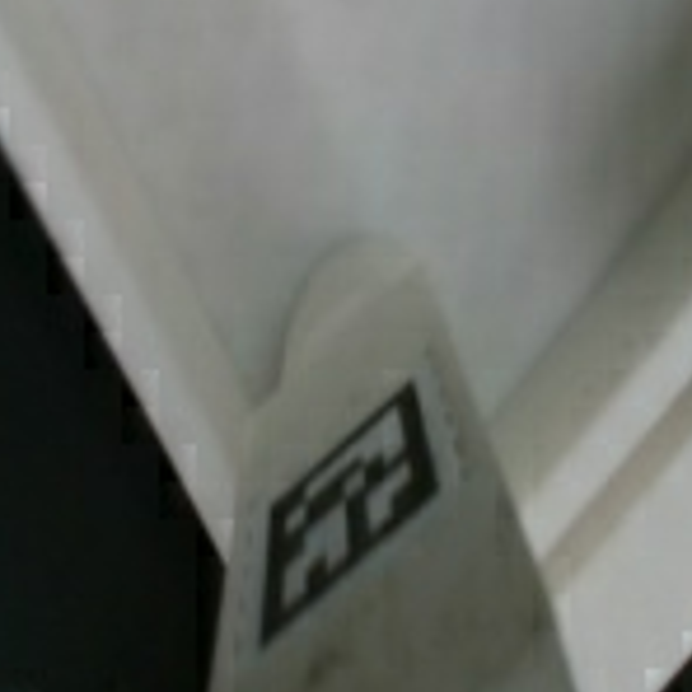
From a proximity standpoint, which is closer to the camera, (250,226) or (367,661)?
(367,661)

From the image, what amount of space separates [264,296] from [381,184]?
2.5 centimetres

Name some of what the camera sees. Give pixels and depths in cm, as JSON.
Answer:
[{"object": "slab", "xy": [376, 81], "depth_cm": 13.8}]

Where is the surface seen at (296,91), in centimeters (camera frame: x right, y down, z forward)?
(-0.9, -2.6, 13.7)

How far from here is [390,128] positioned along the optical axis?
0.456 ft

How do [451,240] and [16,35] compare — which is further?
[451,240]

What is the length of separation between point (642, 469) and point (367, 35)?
66 mm

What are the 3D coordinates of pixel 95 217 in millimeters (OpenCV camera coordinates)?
(-37, -11, 114)

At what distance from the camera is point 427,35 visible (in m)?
0.137

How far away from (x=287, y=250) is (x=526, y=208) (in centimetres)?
4.6

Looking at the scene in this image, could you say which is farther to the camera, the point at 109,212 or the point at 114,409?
the point at 114,409

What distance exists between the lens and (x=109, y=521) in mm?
152

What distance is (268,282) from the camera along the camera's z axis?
0.468 ft

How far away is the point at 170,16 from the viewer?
0.135 meters

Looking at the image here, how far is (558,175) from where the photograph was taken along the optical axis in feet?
0.464

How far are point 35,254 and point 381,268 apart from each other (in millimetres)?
66

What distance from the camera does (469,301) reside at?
0.145m

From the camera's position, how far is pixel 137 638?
157 mm
